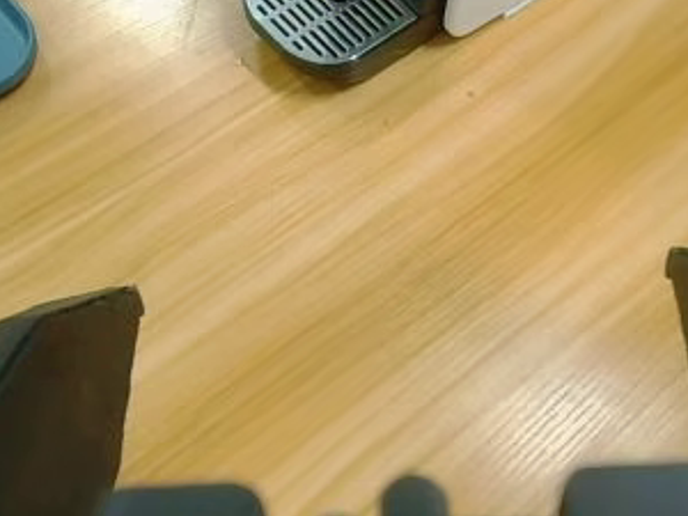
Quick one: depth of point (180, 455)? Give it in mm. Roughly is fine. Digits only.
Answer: 313
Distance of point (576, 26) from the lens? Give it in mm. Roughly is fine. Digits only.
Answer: 439
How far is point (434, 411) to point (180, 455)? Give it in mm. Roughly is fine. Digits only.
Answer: 122
